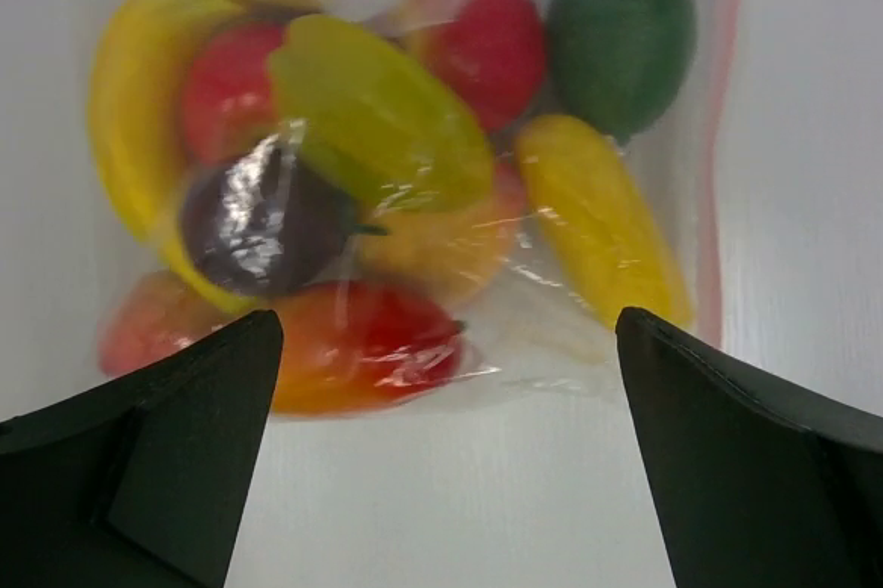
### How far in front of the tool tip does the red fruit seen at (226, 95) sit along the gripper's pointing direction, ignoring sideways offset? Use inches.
Approximately 5.0 inches.

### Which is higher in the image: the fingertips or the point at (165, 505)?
The fingertips.

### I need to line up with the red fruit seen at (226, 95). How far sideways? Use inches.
3.7 inches to the left.

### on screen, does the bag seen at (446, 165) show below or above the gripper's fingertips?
Above.

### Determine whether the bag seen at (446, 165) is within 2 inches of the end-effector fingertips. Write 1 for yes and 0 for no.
0

